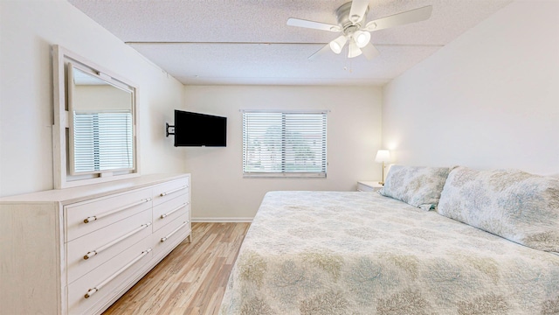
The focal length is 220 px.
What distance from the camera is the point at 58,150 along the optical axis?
161 centimetres

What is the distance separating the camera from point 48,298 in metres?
1.25

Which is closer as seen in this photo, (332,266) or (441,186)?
(332,266)

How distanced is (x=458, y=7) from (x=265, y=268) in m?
2.40

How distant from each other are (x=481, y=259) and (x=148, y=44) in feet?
10.6

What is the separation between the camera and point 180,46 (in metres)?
2.45

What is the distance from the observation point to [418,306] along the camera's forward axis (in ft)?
3.31

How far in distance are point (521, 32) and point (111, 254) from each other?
11.2ft

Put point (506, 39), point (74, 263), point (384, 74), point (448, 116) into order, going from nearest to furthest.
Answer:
1. point (74, 263)
2. point (506, 39)
3. point (448, 116)
4. point (384, 74)

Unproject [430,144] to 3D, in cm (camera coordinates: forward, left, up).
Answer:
(264, -179, 15)

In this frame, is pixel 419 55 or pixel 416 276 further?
pixel 419 55

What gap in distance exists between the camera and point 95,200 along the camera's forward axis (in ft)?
4.81

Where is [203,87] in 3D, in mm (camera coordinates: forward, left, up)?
(3793, 1294, 1205)

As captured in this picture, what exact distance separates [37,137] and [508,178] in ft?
10.2

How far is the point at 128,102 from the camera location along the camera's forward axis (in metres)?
2.45

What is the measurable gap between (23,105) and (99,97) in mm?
607

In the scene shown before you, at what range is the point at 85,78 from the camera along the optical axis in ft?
6.12

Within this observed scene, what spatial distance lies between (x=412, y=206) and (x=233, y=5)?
2318mm

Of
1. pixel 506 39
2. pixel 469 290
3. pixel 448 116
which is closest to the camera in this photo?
pixel 469 290

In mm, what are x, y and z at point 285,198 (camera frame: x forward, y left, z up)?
(2371, -61, -435)

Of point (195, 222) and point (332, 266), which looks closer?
point (332, 266)

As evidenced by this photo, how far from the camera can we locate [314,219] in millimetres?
1667

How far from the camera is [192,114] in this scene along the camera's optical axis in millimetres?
3301
